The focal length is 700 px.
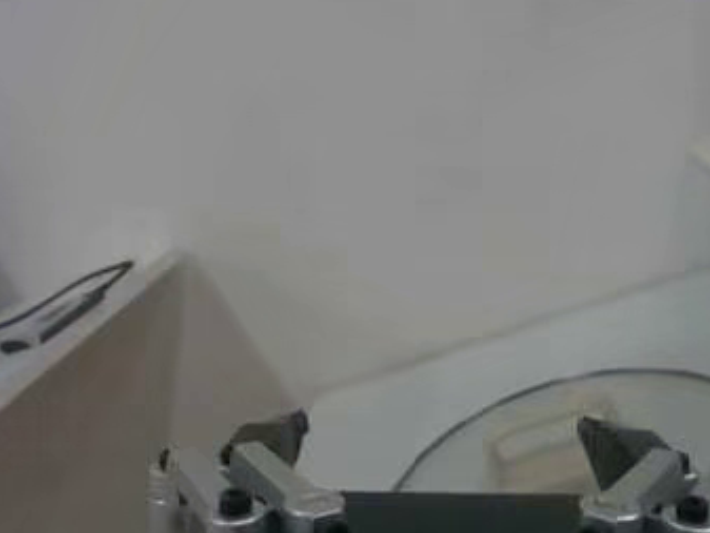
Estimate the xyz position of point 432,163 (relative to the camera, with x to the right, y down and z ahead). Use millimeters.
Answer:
(76, -100, 665)

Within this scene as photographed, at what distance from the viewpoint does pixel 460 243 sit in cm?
68.6

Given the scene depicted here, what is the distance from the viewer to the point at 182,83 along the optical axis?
2.249ft

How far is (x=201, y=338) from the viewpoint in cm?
77.5

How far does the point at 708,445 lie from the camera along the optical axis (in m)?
0.435

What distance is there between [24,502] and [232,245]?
0.445 metres

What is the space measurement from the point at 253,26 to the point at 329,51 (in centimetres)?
7.5

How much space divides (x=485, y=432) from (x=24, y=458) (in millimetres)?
596

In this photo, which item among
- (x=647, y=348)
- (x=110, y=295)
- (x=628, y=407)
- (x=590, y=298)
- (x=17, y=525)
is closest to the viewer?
(x=628, y=407)

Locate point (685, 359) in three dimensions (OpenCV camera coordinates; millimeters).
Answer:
(264, 74, 531)

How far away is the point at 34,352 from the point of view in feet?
1.732

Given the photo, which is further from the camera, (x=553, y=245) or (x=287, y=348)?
(x=287, y=348)

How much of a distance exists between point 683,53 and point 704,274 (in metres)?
0.208

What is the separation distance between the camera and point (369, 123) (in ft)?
2.176

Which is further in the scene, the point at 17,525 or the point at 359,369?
the point at 17,525

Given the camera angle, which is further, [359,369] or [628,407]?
[359,369]

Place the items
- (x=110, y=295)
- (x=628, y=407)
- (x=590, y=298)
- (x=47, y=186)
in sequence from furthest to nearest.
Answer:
(x=47, y=186) → (x=590, y=298) → (x=110, y=295) → (x=628, y=407)

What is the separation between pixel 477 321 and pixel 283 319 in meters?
0.205

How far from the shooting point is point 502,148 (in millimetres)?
648

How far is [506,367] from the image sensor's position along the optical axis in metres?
0.639

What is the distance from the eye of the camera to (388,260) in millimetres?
706

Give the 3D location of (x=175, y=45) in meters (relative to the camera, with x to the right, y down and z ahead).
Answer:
(-0.169, -0.211, 0.674)

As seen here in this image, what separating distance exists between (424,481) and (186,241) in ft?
1.194
